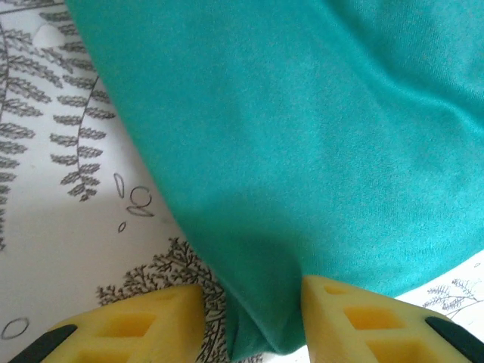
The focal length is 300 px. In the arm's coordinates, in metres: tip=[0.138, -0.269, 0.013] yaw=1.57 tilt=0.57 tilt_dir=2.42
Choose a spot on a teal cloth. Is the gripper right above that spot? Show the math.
Teal cloth: pixel (302, 136)
Going straight down, the gripper lands at: (250, 289)
Offset right in the image ≈ 0.015 m
Offset up in the image ≈ 0.048 m
Image right, in the arm's axes = (cos(yaw), sin(yaw)) = (cos(1.57), sin(1.57)) = (0.001, 1.000)
Image up, in the arm's axes = (-sin(yaw), cos(yaw)) = (-1.000, 0.001)
Move = offset right × image right + offset up × image up = 0.015 × (0.001, 1.000) + 0.048 × (-1.000, 0.001) = (-0.048, 0.015) m
New position = tip + move = (0.138, -0.269) + (-0.048, 0.015) = (0.090, -0.254) m
Length of the move = √((-0.048)² + 0.015²) = 0.050 m
Lined up (within 0.02 m)? 0.050 ≥ 0.02, so no
